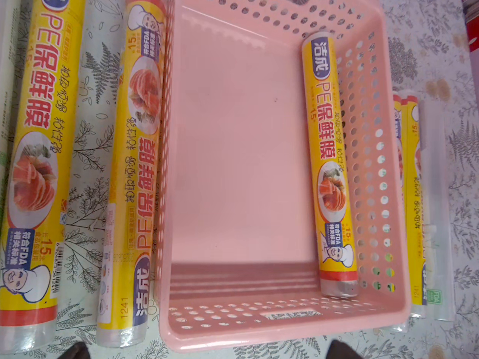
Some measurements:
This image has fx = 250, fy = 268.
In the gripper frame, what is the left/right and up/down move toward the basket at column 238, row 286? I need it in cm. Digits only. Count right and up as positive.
[2.6, -10.5]
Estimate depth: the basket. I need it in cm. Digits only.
27.0
